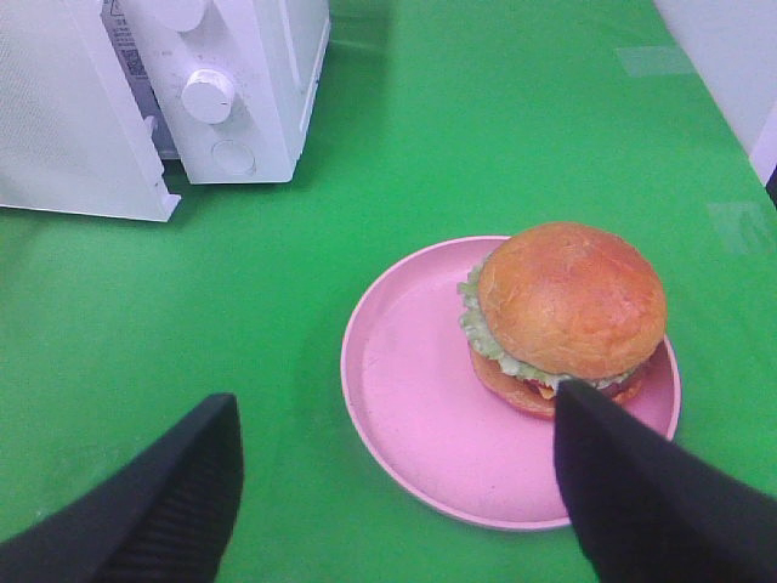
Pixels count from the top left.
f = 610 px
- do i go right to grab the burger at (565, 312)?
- yes
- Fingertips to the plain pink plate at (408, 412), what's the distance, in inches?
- roughly 11.1 inches
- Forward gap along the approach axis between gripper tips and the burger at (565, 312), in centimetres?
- roughly 19.7 centimetres
